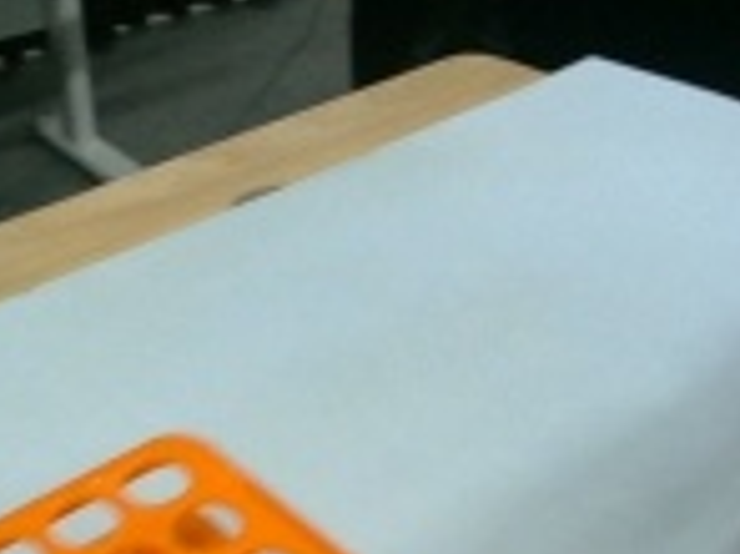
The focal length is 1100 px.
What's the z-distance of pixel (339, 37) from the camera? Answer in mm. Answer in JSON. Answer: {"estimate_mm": 2512}
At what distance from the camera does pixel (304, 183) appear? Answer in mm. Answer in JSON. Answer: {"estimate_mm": 548}
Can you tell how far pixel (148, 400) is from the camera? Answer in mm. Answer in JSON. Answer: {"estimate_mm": 401}
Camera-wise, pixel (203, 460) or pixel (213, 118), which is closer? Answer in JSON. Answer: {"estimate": "pixel (203, 460)"}
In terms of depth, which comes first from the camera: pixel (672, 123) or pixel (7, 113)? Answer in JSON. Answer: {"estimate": "pixel (672, 123)"}
